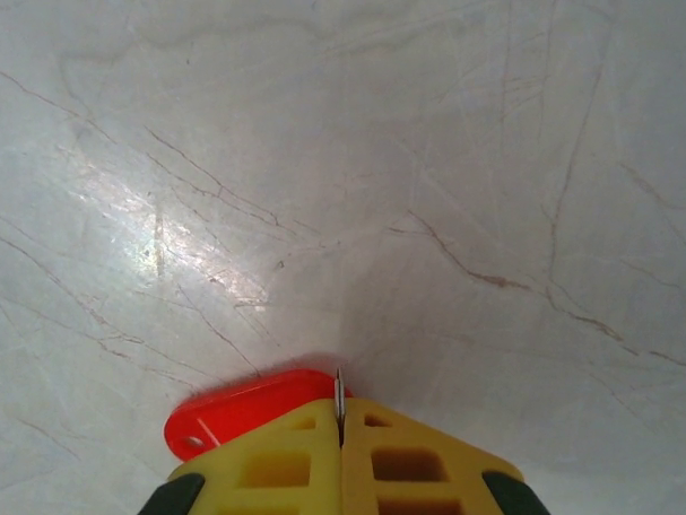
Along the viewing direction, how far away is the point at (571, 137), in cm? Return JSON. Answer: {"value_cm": 8.1}
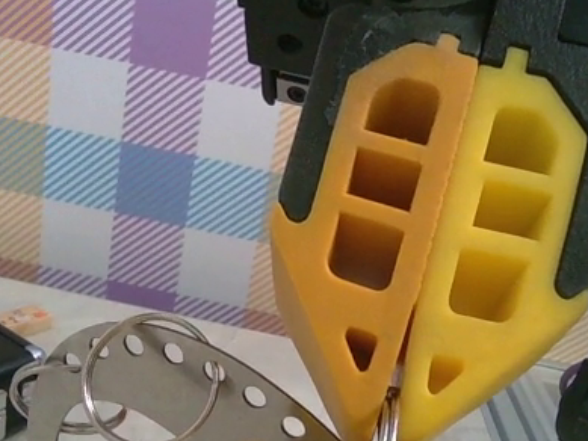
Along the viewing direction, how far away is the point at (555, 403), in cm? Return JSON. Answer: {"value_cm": 62.1}
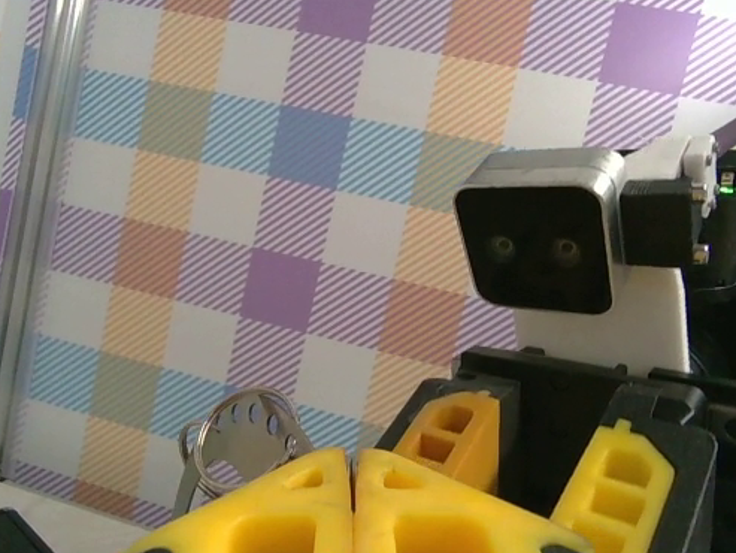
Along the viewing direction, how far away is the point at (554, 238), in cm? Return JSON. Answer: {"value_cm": 15.9}
